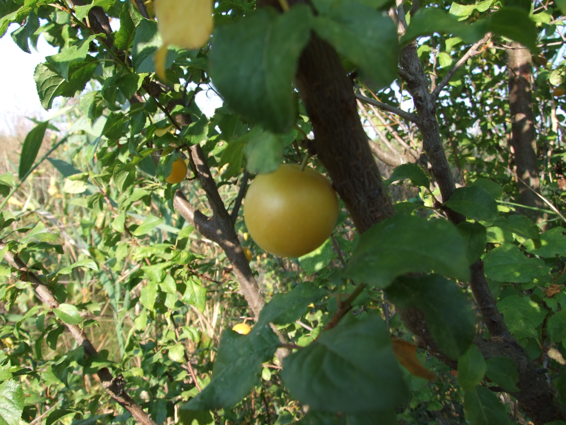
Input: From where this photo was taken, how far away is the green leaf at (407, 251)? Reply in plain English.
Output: It's roughly 7.3 in from the lens.
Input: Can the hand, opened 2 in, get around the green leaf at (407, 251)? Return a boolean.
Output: True
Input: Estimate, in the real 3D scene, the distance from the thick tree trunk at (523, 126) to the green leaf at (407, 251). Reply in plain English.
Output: 25.2 in or so.
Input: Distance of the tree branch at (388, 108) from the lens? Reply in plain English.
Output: It's about 12.5 in away.
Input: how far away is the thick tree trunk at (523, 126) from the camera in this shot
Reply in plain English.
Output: Maybe 28.7 in.
